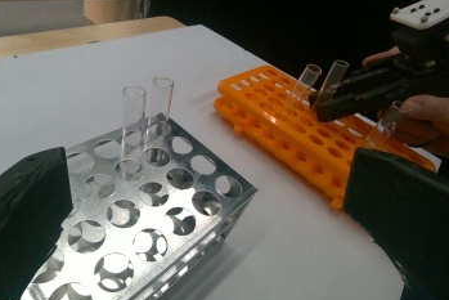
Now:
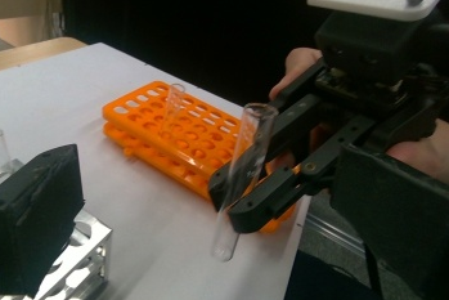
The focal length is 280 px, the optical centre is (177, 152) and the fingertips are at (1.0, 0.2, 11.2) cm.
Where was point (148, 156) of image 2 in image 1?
[258, 135]
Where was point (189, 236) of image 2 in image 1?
[298, 218]
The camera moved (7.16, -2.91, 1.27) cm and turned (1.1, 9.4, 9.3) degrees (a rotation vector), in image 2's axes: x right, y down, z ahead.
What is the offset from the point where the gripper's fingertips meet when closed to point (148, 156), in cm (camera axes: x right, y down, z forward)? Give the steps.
Same point in image 1: (258, 135)
Lens distortion: small
With the camera's turn undone = (258, 135) rotated by (-1.1, -9.4, -9.3) degrees = (207, 132)
Disparity in x = 207 - 148 = 59 px
Pixels from centre = 207 - 177 = 30 px
Depth = (focal length * move right - pixels from centre * move ahead) / disparity = (280 * 7.16 - 30 * 1.27) / 59 = (2004.8 - 38.1) / 59 = 1966.7 / 59 = 33.3 cm
Right of the camera = (x - centre x) * depth / focal length = (148 - 177) * 33.3 / 280 = -3.4 cm
Down from the camera = (y - centre y) * depth / focal length = (156 - 152) * 33.3 / 280 = 0.5 cm
Offset = (right, down, depth) - fingertips = (-3.4, 0.5, 33.3) - (1.0, 0.2, 11.2) = (-4.4, 0.3, 22.1) cm
Between the fingers? no
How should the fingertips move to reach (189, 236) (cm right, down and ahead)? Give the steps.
Same point in image 1: (298, 218)
Lens distortion: small
With the camera's turn undone = (298, 218) rotated by (-1.1, -9.4, -9.3) degrees = (256, 204)
Disparity in x = 256 - 189 = 67 px
Pixels from centre = 256 - 177 = 79 px
Depth = (focal length * move right - pixels from centre * move ahead) / disparity = (280 * 7.16 - 79 * 1.27) / 67 = (2004.8 - 100.33) / 67 = 1904.47 / 67 = 28.4 cm
Right of the camera = (x - centre x) * depth / focal length = (189 - 177) * 28.4 / 280 = 1.2 cm
Down from the camera = (y - centre y) * depth / focal length = (236 - 152) * 28.4 / 280 = 8.5 cm
Offset = (right, down, depth) - fingertips = (1.2, 8.5, 28.4) - (1.0, 0.2, 11.2) = (0.2, 8.3, 17.2) cm
Between the fingers? no
